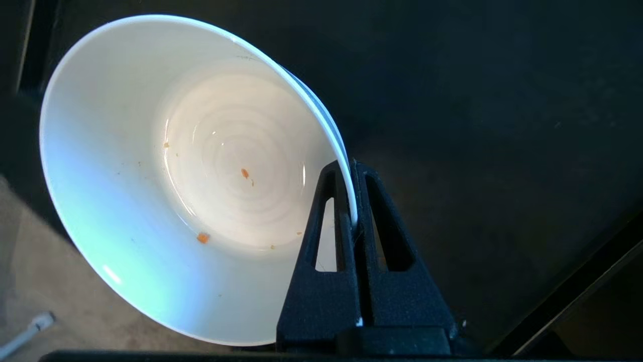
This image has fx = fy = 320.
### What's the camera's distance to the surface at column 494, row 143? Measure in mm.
About 183 mm

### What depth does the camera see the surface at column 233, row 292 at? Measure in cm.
About 16.1 cm

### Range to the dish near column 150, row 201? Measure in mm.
About 170 mm

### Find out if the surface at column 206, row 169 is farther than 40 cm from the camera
Nope

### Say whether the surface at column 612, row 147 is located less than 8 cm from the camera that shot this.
Nope

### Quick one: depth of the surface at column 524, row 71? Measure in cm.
About 17.0 cm

